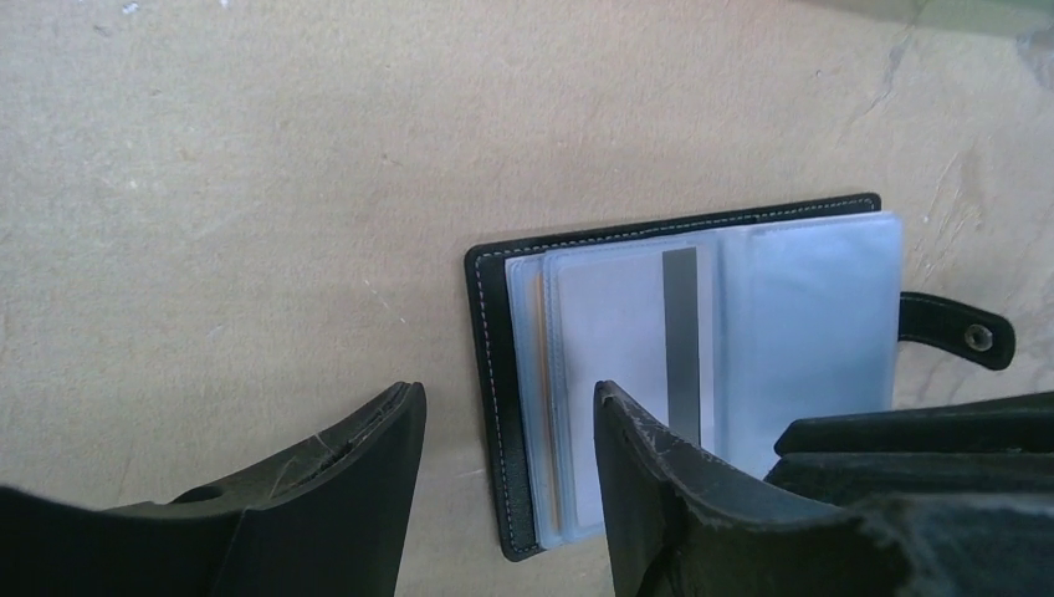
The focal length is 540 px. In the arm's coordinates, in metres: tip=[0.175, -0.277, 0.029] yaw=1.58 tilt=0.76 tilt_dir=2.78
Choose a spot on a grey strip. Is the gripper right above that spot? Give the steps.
Grey strip: pixel (679, 260)
Where the gripper would land: (495, 382)
Error right in the image ≈ 0.058 m
Error up in the image ≈ 0.036 m
Image right, in the arm's axes = (cos(yaw), sin(yaw)) = (cos(1.58), sin(1.58)) = (-0.009, 1.000)
Image up, in the arm's axes = (-sin(yaw), cos(yaw)) = (-1.000, -0.009)
Move = error right × image right + error up × image up = 0.058 × (-0.009, 1.000) + 0.036 × (-1.000, -0.009) = (-0.037, 0.058) m
Goal = tip + move = (0.175, -0.277) + (-0.037, 0.058) = (0.138, -0.219) m
Distance to move = √((-0.037)² + 0.058²) = 0.069 m
Lined up (within 0.02 m)? 0.069 ≥ 0.02, so no
